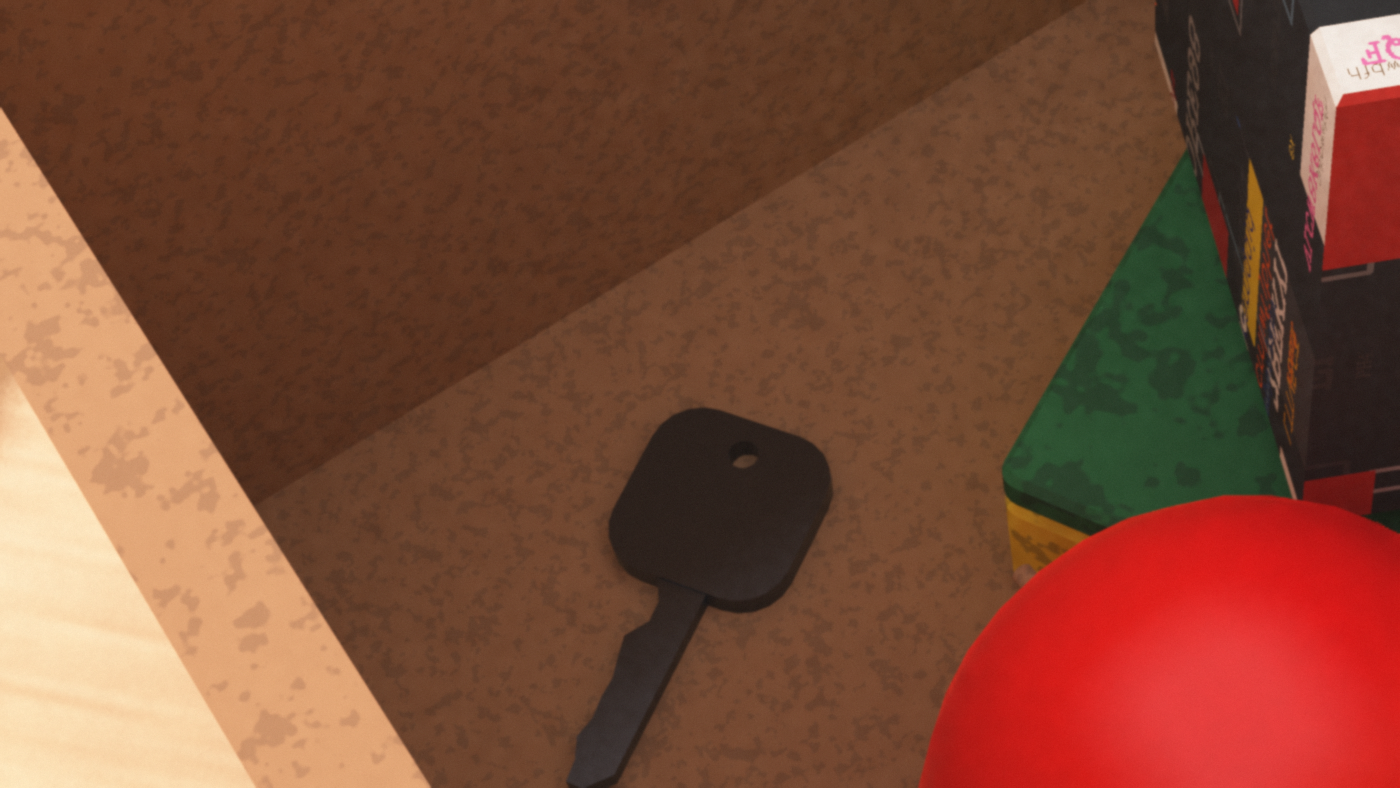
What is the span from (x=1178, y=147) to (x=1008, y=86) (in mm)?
26

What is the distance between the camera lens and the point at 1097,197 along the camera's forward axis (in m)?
0.380

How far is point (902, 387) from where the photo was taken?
1.210 ft

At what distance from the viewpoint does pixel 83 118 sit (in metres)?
0.306

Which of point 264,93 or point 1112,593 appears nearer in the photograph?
point 1112,593

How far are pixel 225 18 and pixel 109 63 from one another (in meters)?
0.014

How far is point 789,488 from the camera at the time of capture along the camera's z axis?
0.359m

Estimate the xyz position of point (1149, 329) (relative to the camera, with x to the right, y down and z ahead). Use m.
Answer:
(0.054, -0.008, 0.336)

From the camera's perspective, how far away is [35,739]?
36.4 centimetres

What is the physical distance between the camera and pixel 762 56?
36.5 cm

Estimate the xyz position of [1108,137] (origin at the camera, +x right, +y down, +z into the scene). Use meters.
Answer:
(0.056, -0.035, 0.385)

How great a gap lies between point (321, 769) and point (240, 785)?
0.645 ft

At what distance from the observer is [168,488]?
177 millimetres

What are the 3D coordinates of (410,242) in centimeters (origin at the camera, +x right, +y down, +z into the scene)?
(-3.6, -1.9, 35.3)

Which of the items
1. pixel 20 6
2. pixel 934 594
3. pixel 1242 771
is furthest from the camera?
pixel 934 594

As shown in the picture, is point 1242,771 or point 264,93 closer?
point 1242,771

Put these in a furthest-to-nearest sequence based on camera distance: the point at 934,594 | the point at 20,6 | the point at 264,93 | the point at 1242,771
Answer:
1. the point at 934,594
2. the point at 264,93
3. the point at 20,6
4. the point at 1242,771

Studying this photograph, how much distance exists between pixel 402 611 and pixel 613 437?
36 millimetres

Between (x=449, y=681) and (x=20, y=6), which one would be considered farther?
(x=449, y=681)

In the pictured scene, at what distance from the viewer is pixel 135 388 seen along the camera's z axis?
18.1 cm

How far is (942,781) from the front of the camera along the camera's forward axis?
0.920 feet

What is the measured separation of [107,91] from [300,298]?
5.0cm

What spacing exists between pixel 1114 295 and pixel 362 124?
0.092 meters
